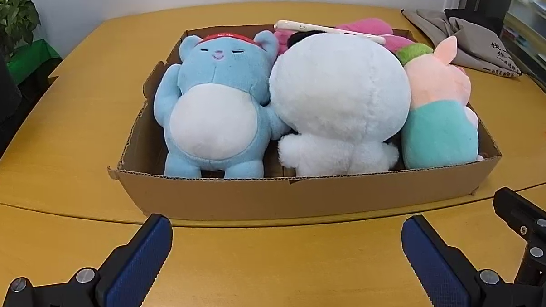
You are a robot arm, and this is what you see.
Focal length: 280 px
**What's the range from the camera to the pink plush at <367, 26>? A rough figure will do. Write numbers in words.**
Forty-six centimetres

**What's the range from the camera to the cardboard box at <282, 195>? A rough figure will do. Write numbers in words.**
Twenty-six centimetres

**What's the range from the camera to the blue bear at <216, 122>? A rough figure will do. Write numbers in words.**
Twenty-eight centimetres

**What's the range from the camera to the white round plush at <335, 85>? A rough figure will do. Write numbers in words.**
Twenty-five centimetres

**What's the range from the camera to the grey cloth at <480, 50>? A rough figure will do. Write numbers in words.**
Sixty centimetres

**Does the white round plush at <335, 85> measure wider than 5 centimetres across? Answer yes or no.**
Yes

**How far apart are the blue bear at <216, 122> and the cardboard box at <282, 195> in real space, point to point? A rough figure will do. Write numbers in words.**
Ten centimetres

